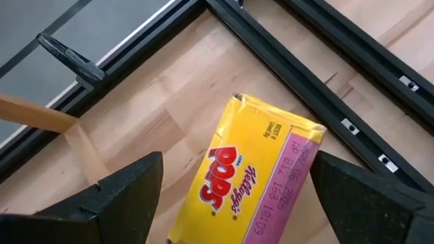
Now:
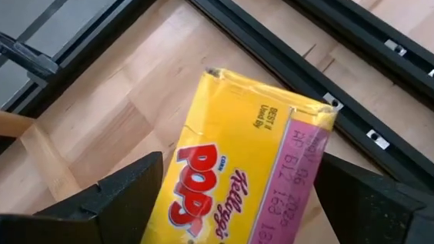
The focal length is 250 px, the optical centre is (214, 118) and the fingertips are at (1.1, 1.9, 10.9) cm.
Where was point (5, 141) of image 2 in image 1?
[52, 135]
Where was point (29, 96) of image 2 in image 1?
[76, 98]
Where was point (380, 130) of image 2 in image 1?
[389, 154]
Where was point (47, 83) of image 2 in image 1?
[93, 88]
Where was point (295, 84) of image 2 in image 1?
[316, 107]
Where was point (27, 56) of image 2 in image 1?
[78, 62]
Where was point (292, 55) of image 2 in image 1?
[314, 80]
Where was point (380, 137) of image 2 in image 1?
[390, 161]
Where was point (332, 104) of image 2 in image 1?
[348, 128]
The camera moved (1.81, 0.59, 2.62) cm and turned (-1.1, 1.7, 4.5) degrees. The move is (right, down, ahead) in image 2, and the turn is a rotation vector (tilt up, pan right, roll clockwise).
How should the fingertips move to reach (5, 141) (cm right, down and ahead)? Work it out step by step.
Match in image 1: (52, 135)
Lens distortion: small
With the camera's turn undone = (52, 135) rotated by (1.1, -1.7, -4.5) degrees = (43, 144)
Disparity in x = 43 − 5 = 38 px
Pixels from centre = 43 − 214 = -171 px
Depth = (focal length × move right − pixels from centre × move ahead) / disparity = (250 × 1.81 − (-171) × 2.62) / 38 = (452.5 − (-448.02)) / 38 = 900.52 / 38 = 23.7 cm
Right of the camera ≈ -20.1 cm
Down from the camera ≈ 2.2 cm
From the fingertips = (right, down, depth) − fingertips = (-20.1, 2.2, 23.7) − (1.1, 1.9, 10.9) = (-21.2, 0.3, 12.8) cm
If I closed now, would that point be between the fingertips? no
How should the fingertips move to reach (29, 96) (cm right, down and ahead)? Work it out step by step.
Match in image 1: (76, 98)
Lens distortion: small
With the camera's turn undone = (76, 98) rotated by (1.1, -1.7, -4.5) degrees = (65, 104)
Disparity in x = 65 − 29 = 36 px
Pixels from centre = 65 − 214 = -149 px
Depth = (focal length × move right − pixels from centre × move ahead) / disparity = (250 × 1.81 − (-149) × 2.62) / 36 = (452.5 − (-390.38)) / 36 = 842.88 / 36 = 23.4 cm
Right of the camera ≈ -17.6 cm
Down from the camera ≈ -2.0 cm
From the fingertips = (right, down, depth) − fingertips = (-17.6, -2.0, 23.4) − (1.1, 1.9, 10.9) = (-18.7, -3.9, 12.5) cm
If I closed now, would that point be between the fingertips? no
